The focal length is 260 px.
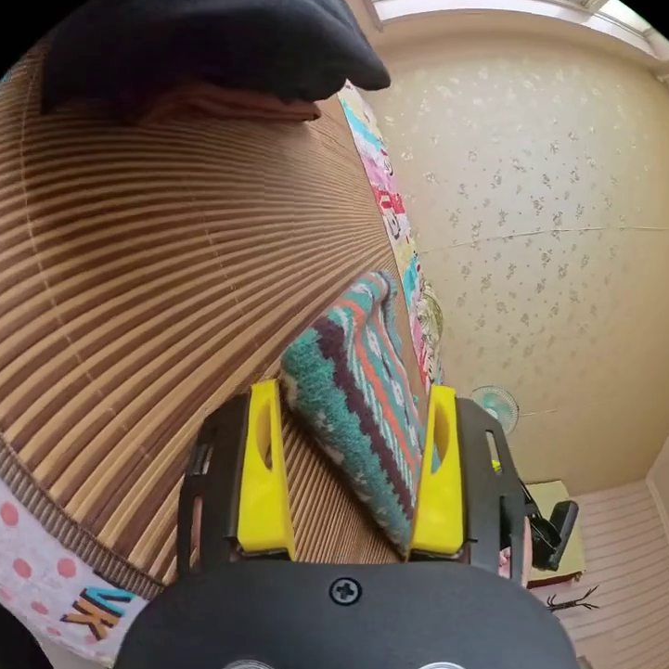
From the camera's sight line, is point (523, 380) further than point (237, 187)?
Yes

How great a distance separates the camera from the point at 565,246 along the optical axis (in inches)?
51.06

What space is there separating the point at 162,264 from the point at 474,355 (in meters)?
2.077

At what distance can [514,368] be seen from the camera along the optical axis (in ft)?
5.759

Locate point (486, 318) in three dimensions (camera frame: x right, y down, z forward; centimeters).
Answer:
(108.9, -15.2, 171.0)

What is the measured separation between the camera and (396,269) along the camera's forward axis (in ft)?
3.054

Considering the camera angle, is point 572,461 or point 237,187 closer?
point 237,187

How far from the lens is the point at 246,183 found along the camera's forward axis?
0.857 feet

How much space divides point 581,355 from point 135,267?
2439mm

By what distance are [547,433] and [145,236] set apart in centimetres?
286.6

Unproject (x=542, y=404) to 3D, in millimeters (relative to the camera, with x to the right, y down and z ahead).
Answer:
(1789, 519, 1753)

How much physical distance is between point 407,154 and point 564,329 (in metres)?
1.642

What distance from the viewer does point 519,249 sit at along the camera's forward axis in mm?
1450

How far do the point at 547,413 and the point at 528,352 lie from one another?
0.688 meters

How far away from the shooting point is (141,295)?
0.143m

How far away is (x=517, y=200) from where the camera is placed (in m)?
1.341

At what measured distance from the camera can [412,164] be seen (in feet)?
4.942

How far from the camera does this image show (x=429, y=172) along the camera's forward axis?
4.883 feet

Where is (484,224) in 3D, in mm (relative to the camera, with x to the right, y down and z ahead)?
(945, -762, 1484)

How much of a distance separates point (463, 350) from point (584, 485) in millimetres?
2510

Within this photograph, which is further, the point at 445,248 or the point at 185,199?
the point at 445,248
